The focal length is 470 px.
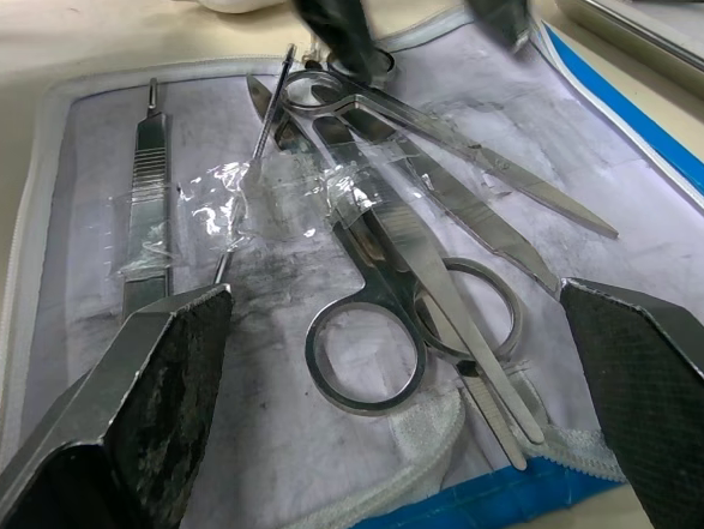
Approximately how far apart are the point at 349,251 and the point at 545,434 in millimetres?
56

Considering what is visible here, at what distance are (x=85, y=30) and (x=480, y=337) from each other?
0.719 feet

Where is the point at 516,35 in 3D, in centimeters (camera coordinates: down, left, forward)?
(-8.1, -5.8, 16.7)

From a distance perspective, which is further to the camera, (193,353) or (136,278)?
(136,278)

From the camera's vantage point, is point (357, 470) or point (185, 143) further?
point (185, 143)

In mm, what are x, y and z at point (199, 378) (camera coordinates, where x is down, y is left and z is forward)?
(20, 26, 81)

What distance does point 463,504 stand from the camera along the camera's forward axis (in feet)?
0.248

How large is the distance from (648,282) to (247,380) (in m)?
0.088

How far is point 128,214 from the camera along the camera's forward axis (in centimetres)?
12.0

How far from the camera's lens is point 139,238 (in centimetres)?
11.4

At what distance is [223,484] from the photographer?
7.8cm

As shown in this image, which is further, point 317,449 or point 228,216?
point 228,216

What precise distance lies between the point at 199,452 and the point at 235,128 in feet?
0.328

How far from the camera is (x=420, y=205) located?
0.406 feet

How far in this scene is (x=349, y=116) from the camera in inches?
5.87

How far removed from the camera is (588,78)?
158 mm

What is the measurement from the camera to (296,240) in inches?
4.49
